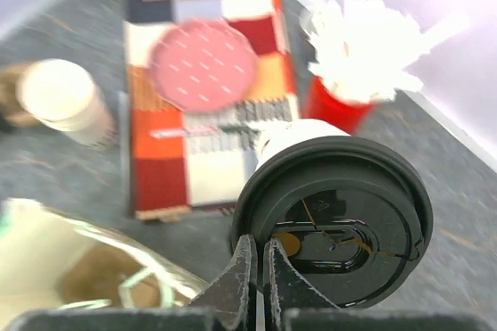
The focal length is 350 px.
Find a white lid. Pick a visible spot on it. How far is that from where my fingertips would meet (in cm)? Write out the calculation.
Where the fingertips would meet: at (262, 243), depth ≈ 14.9 cm
White lid: at (55, 88), depth ≈ 47.1 cm
Forward = object depth − fingertip depth = 47.1 − 14.9 = 32.2 cm
Right of the fingertips ≈ -28.6 cm
Down from the fingertips ≈ -16.5 cm
Total distance = √(forward² + right² + down²) = √(32.2² + (-28.6)² + (-16.5)²) = 46.1 cm
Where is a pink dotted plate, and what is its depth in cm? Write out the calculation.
Position in the image: (202, 62)
Edge pixels: (150, 66), (256, 66)
Span in the image = 256 − 150 = 106 px
True span ≈ 19.4 cm
Distance from the camera = focal length × true span ÷ span in the image = 350 × 19.4 ÷ 106 = 64.1 cm
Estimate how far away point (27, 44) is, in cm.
64.5
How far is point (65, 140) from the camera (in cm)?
60.1
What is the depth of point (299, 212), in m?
0.145
